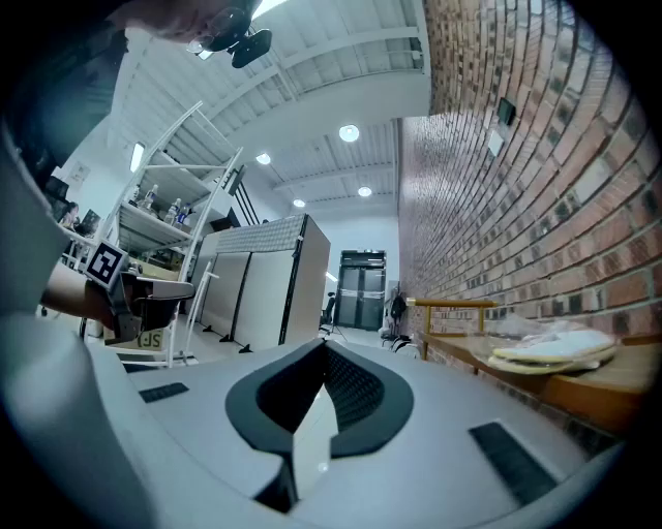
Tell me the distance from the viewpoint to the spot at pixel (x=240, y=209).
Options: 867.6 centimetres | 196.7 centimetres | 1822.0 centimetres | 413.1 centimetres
413.1 centimetres
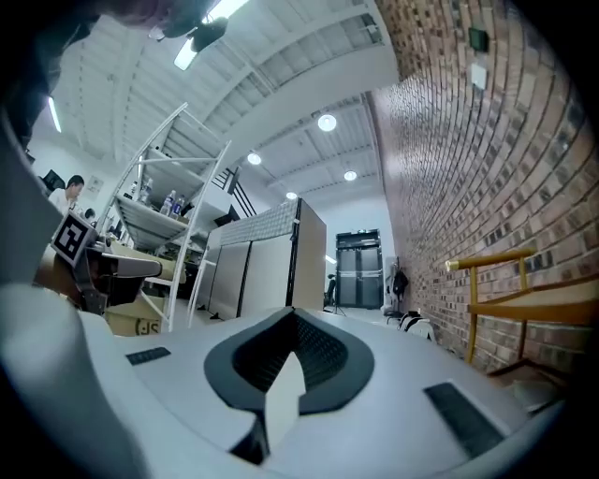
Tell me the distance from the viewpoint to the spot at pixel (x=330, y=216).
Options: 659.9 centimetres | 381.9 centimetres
659.9 centimetres
